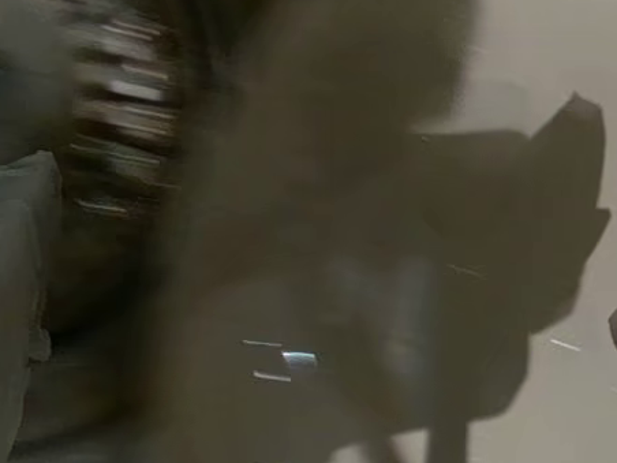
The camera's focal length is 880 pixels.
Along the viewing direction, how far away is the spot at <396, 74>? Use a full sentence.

The range from the camera to the spot at <396, 74> is 0.156 m.

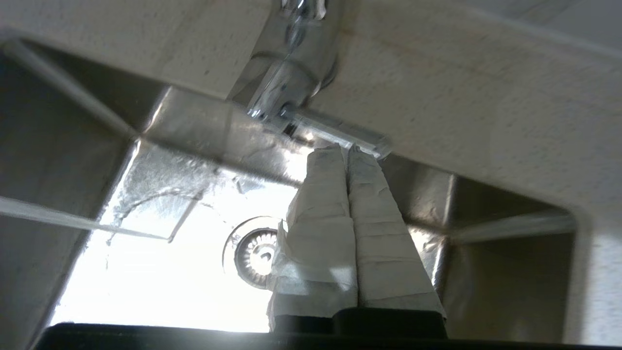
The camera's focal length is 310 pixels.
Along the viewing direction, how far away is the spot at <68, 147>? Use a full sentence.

The range from the camera to the spot at <68, 147> is 0.353 m.

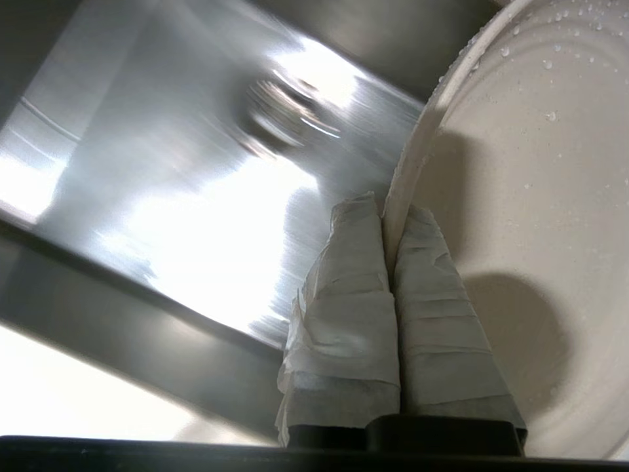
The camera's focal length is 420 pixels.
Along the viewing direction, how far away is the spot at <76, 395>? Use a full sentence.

The range from the camera to the spot at <76, 395> is 0.290 m.

